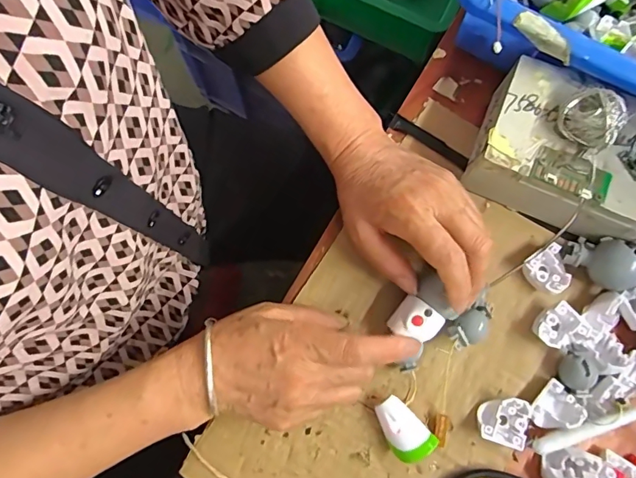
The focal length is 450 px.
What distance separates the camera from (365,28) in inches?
23.87

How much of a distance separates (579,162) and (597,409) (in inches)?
7.11

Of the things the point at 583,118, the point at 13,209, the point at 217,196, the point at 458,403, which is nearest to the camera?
the point at 13,209

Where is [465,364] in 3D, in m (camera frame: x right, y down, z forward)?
(0.111, 0.095, 0.342)

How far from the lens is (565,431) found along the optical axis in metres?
0.320

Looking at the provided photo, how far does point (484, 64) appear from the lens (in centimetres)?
39.0

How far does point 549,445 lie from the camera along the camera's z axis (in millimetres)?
319

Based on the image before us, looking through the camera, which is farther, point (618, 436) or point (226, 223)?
point (226, 223)

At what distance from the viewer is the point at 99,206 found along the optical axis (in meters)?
0.235

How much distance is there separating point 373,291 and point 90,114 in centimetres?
23.1

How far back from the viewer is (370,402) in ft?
1.102

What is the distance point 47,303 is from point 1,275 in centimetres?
4.8

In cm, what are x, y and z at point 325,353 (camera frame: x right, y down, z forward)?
(0.5, 7.2, 28.5)

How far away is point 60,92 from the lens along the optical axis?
0.590 ft

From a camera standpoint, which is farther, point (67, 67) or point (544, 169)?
point (544, 169)

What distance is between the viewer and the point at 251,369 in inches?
11.52

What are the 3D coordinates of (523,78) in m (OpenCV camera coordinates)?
(0.152, -0.118, 0.334)

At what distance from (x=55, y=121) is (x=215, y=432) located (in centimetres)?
24.1

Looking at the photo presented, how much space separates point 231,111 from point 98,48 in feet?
0.963

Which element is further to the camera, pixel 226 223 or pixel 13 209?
pixel 226 223

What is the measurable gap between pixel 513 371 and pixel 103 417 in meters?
0.288

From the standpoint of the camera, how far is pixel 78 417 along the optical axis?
0.283 metres

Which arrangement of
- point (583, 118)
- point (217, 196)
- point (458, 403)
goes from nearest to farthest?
point (583, 118), point (458, 403), point (217, 196)
